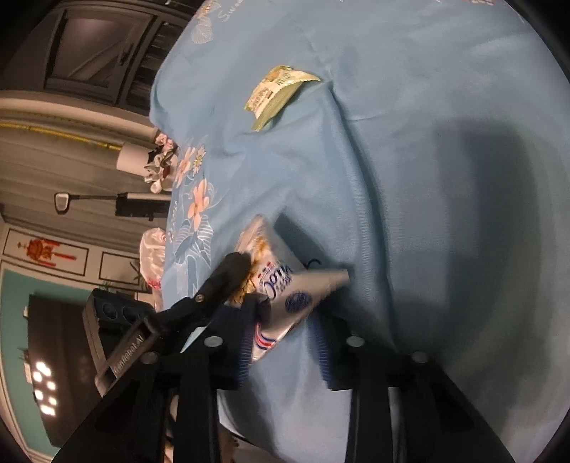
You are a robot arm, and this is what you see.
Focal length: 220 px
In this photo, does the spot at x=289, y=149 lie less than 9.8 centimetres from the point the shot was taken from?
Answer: Nope.
